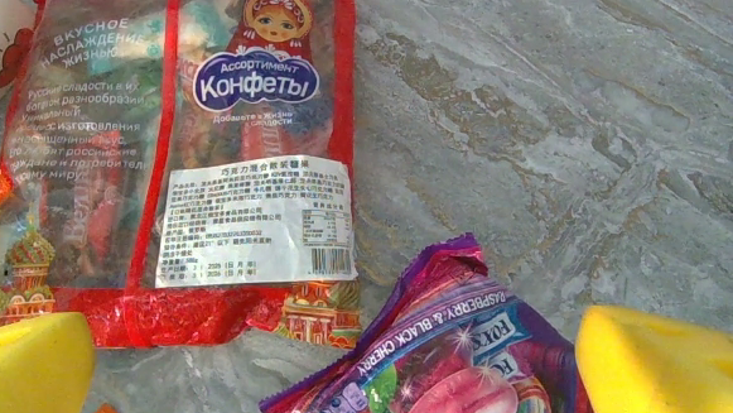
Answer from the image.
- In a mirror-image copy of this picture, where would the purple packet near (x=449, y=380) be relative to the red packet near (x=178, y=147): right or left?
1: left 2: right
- 1
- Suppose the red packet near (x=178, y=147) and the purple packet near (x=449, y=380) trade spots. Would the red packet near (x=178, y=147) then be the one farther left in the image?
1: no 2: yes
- 1
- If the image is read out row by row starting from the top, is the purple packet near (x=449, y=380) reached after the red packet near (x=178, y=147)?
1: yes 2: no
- 1
